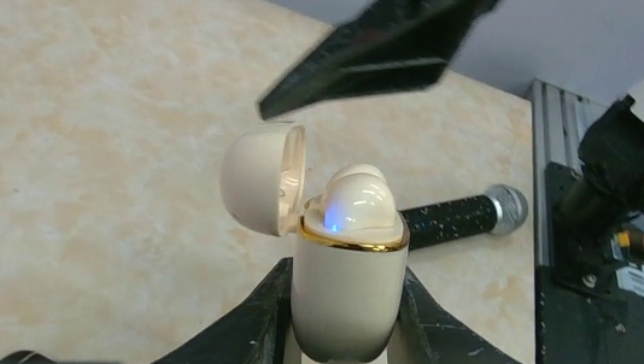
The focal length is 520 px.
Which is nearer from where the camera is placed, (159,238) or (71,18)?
(159,238)

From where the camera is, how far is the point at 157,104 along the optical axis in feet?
1.825

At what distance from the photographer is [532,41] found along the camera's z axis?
0.773 meters

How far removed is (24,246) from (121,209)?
77mm

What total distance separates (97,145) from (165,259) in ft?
0.481

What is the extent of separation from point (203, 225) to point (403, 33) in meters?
0.306

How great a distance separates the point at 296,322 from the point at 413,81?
0.501ft

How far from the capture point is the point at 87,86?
1.807 feet

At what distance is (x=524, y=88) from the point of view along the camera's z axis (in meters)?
0.820

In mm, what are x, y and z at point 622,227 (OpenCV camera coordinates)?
(346, 52, 581)

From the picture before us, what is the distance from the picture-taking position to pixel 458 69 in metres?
0.831

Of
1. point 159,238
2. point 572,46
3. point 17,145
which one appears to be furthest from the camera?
point 572,46

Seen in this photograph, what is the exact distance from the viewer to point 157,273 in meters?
0.411

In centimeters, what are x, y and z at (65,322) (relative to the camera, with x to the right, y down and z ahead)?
(-17.9, 9.8, 36.5)

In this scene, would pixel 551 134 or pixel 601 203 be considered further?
pixel 551 134

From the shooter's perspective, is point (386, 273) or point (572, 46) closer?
point (386, 273)

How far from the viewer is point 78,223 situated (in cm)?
42.6

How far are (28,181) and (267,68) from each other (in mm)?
308

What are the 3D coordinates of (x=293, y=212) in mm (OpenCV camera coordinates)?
(-6, 6, 109)

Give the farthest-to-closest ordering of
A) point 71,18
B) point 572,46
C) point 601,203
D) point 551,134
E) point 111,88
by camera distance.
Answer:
point 572,46 → point 551,134 → point 71,18 → point 111,88 → point 601,203

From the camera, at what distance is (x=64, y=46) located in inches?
23.25

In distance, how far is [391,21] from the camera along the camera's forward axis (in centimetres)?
18.2

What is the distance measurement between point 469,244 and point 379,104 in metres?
0.225
